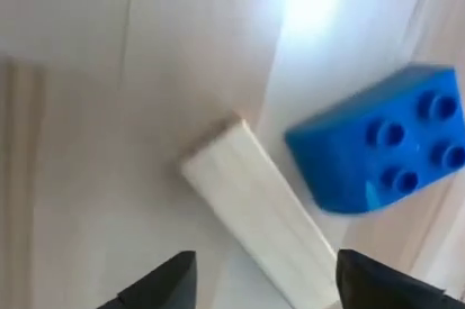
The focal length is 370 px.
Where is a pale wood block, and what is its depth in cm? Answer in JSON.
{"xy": [230, 172], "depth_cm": 12.6}
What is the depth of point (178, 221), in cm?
13.1
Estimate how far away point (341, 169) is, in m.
0.109
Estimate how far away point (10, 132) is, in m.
0.112
